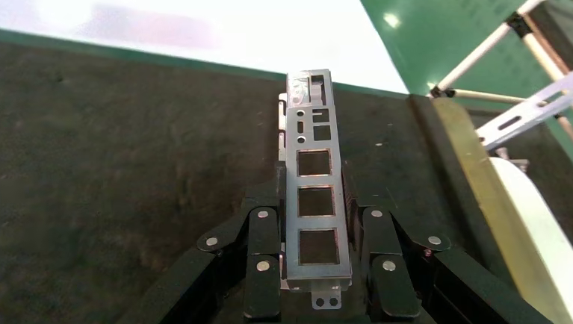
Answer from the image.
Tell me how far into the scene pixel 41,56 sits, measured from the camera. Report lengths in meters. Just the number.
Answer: 0.177
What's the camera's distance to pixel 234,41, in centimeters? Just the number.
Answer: 37.7
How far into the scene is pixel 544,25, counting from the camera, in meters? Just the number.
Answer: 0.689
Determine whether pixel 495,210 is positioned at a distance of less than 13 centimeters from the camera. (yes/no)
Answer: No.
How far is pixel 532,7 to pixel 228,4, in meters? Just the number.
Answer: 0.705
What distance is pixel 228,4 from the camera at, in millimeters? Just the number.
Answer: 400
